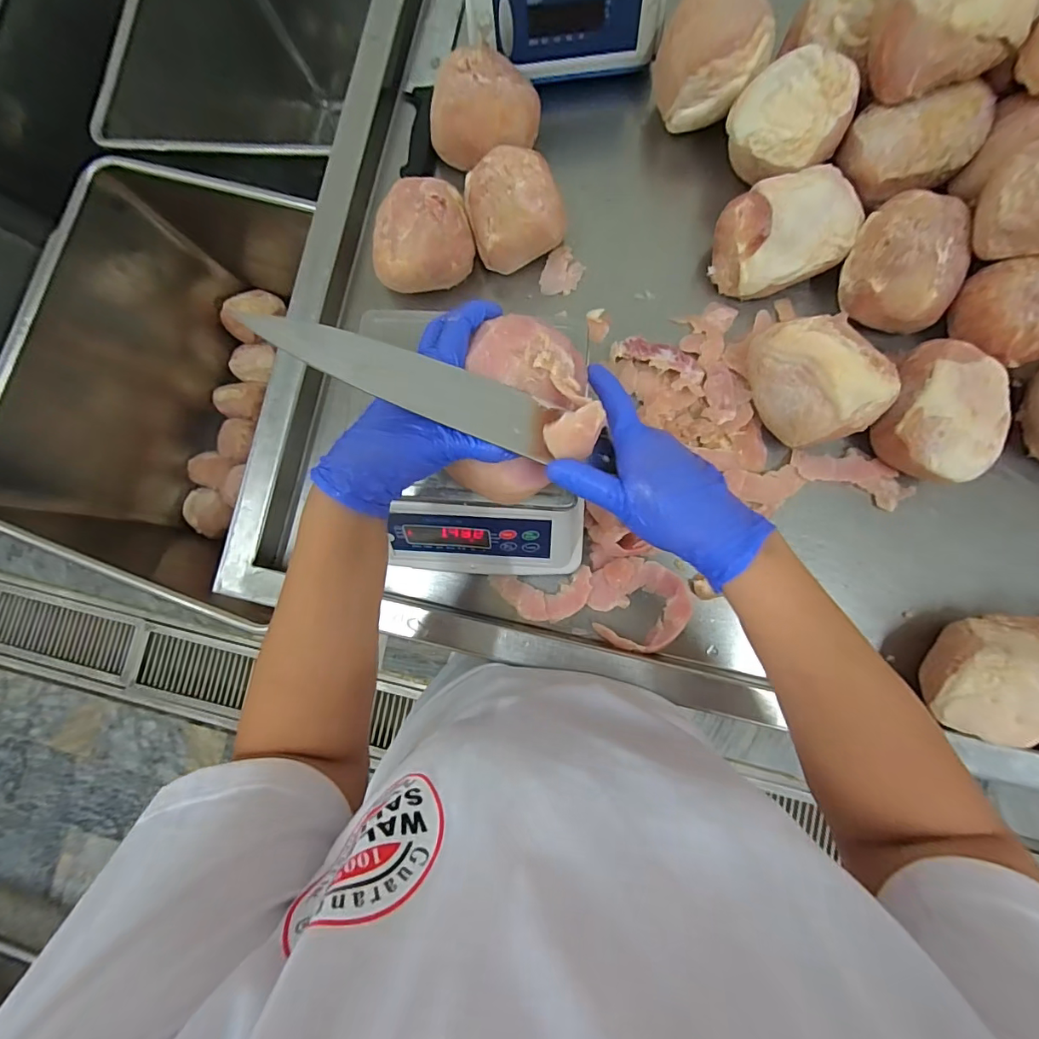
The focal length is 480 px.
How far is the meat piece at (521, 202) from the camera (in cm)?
55.4
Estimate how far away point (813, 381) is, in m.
0.45
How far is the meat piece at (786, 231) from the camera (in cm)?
53.1
